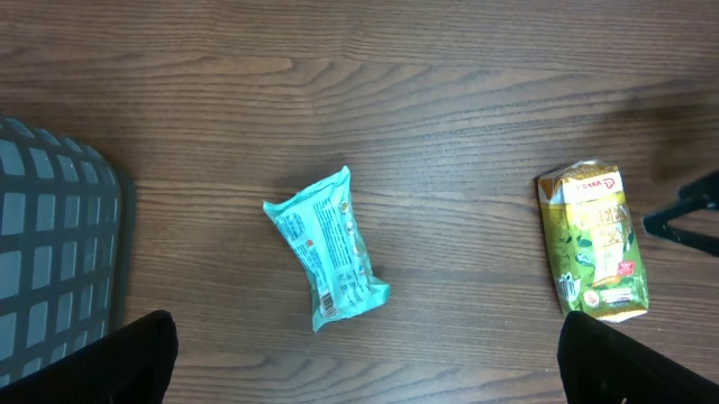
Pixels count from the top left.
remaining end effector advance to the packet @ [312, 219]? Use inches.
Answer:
Roughly 8.1 inches ahead of the tips.
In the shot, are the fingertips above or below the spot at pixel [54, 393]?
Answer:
In the shot, the fingertips are above the spot at pixel [54, 393].
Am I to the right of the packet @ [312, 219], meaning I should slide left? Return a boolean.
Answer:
True
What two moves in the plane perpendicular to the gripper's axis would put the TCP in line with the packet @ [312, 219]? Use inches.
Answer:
The gripper should go 1.6 inches left and 3.1 inches down.
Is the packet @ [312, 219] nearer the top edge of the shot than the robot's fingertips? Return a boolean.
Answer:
True.
